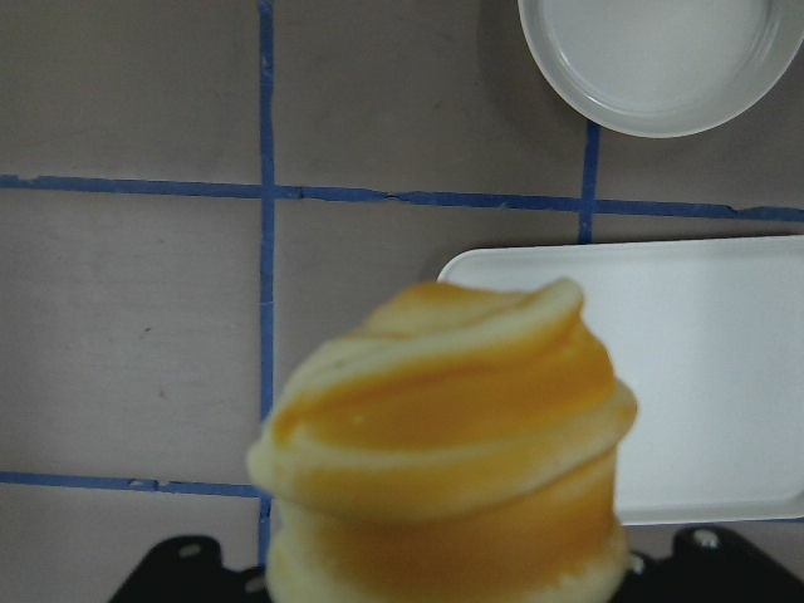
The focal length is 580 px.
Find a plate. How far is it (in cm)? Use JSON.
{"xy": [696, 319], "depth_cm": 44.0}
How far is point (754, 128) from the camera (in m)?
0.42
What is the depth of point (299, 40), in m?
0.42
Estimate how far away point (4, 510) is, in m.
0.48
